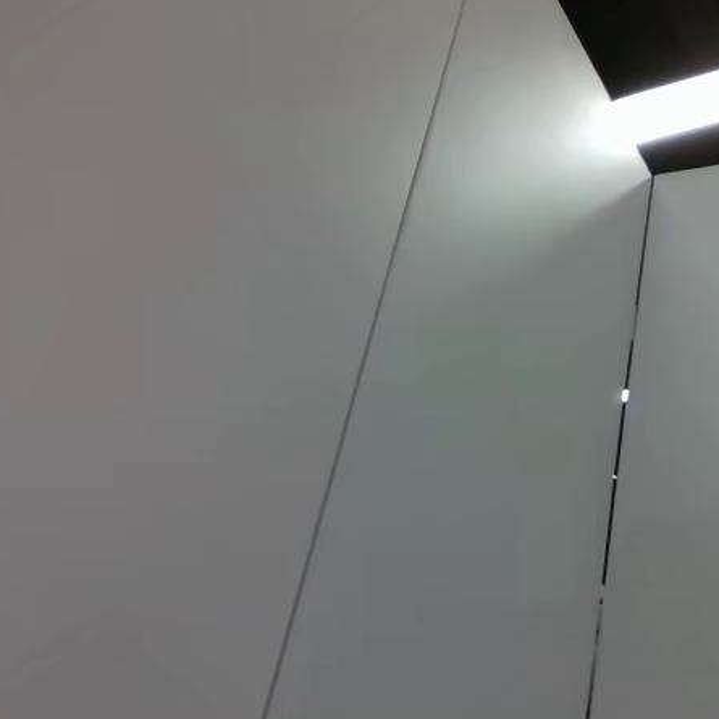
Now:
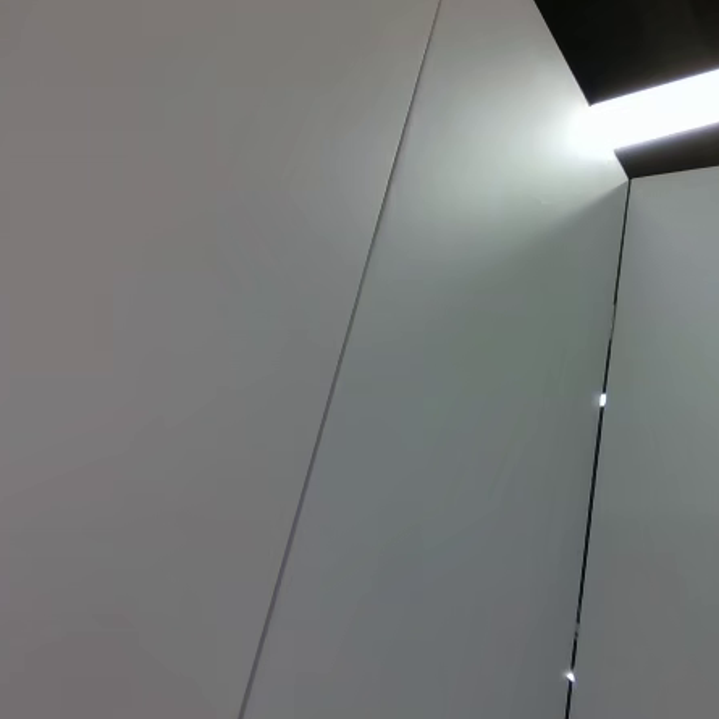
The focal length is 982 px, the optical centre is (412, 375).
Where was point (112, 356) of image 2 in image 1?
[138, 359]
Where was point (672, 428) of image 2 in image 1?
[695, 427]
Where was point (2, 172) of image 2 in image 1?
[31, 179]
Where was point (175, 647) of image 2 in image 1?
[200, 644]
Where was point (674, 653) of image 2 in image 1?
[696, 652]
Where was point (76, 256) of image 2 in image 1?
[103, 261]
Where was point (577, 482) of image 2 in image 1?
[599, 480]
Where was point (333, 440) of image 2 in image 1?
[355, 440]
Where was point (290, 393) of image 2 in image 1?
[312, 394]
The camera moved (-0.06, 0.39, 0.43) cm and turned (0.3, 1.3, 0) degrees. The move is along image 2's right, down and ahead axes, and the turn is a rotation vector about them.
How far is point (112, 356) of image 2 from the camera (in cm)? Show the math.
In image 1: (138, 359)
Lens distortion: small
Without the rotation = (138, 359) rotated by (-0.3, -1.3, 0) degrees = (114, 364)
Disparity in y = 364 - 356 = 8 px, too small to triangulate
Depth ≈ 44.2 cm
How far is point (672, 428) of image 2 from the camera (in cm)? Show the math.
In image 1: (695, 427)
Lens distortion: small
Without the rotation = (695, 427) rotated by (-0.3, -1.3, 0) degrees = (671, 432)
Disparity in y = 432 - 428 = 4 px, too small to triangulate
Depth ≈ 98.1 cm
